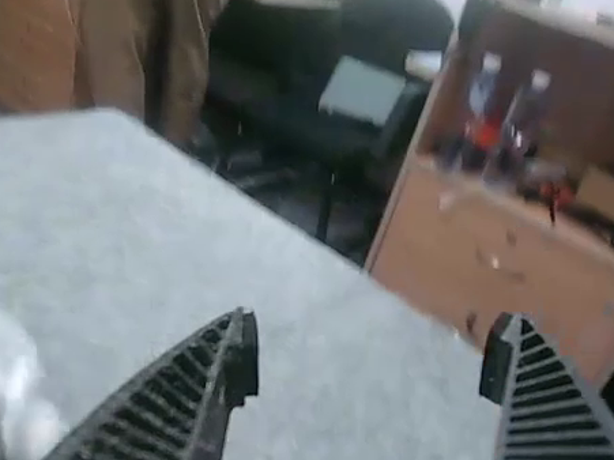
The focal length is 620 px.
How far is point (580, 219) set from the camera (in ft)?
3.563

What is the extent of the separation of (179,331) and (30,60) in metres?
1.643

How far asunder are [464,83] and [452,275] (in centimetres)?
35.8

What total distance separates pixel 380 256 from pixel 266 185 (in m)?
0.775

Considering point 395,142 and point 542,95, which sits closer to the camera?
point 542,95

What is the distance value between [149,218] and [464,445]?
308 millimetres

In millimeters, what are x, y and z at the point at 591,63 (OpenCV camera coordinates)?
(477, -280, 1043)

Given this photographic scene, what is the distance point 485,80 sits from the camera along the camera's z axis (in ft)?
3.731

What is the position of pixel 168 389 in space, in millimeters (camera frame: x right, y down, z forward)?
(-23, 27, 103)

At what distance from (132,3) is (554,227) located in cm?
110.0

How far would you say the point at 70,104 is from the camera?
1.742 metres

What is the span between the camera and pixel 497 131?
1.149 m

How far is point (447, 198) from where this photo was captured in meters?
1.129

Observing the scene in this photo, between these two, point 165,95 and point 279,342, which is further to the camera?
point 165,95

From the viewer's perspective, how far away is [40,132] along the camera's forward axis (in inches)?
24.08

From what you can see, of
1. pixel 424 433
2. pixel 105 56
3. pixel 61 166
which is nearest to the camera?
pixel 424 433

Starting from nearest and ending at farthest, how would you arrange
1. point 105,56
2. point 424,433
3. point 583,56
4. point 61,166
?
point 424,433 < point 61,166 < point 583,56 < point 105,56

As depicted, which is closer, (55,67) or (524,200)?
(524,200)

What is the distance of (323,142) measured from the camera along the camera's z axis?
1.537 m

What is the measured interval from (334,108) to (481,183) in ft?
2.284

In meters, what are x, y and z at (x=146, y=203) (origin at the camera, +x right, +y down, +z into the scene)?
(-0.141, -0.023, 0.545)

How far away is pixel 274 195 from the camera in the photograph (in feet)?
6.220

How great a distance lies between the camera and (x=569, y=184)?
1106 millimetres
